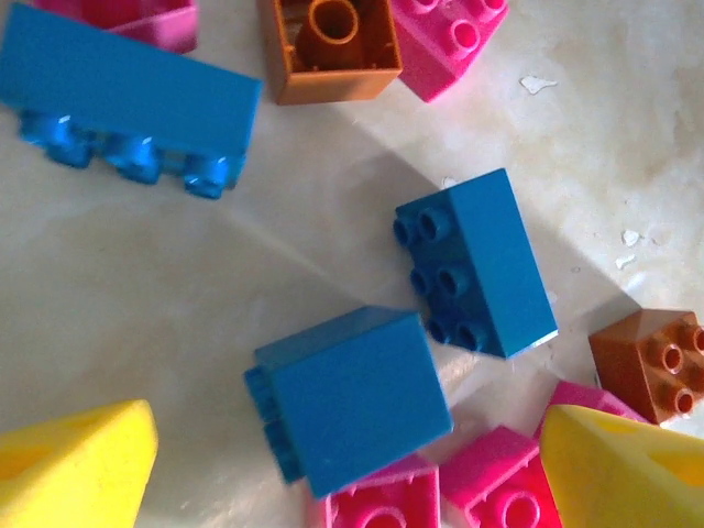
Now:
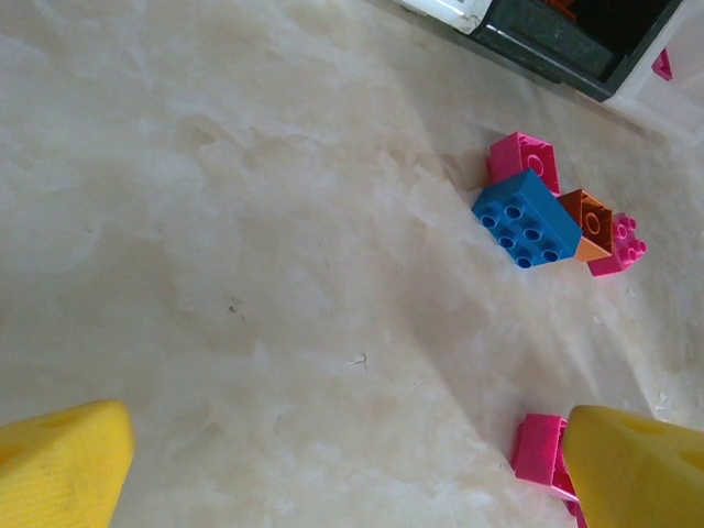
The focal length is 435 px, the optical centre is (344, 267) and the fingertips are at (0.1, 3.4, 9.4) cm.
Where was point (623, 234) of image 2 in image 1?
[427, 4]
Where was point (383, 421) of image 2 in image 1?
out of view
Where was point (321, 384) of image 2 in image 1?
out of view
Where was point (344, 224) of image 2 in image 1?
out of view
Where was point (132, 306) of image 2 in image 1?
out of view
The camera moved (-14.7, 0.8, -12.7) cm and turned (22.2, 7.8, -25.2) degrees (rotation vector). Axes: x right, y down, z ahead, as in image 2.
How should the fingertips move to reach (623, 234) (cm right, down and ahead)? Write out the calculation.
Match in image 1: (427, 4)
Lens distortion: small
Corrected for the turn = (427, 4) rotated by (-22.2, -7.8, 25.2) degrees = (417, 235)
Parallax in x = 417 − 623 = -206 px
Pixels from centre = 417 − 344 = 73 px
Depth = (focal length × move right − pixels from centre × move ahead) ÷ parallax = (435 × (-14.7) − 73 × (-12.7)) ÷ (-206) = (-6394.5 − (-927.1)) ÷ (-206) = -5467.4 ÷ (-206) = 26.5 cm
Right of the camera ≈ 17.2 cm
Down from the camera ≈ -2.0 cm
From the fingertips = (right, down, depth) − fingertips = (17.2, -2.0, 26.5) − (0.1, 3.4, 9.4) = (17.1, -5.4, 17.1) cm
If I closed now, would that point be between the fingertips? no
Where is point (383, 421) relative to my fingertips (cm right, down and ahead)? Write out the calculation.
Match in image 1: out of view, so can't triangulate
Estimated depth ≈ 18.0 cm
Right of the camera = (x − centre x) × depth ÷ focal length = (383 − 344) × 18.0 ÷ 435 = 1.6 cm
Down from the camera = (y − centre y) × depth ÷ focal length = (421 − 267) × 18.0 ÷ 435 = 6.4 cm
From the fingertips = (right, down, depth) − fingertips = (1.6, 6.4, 18.0) − (0.1, 3.4, 9.4) = (1.5, 3.0, 8.6) cm
If I closed now, would that point be between the fingertips? no
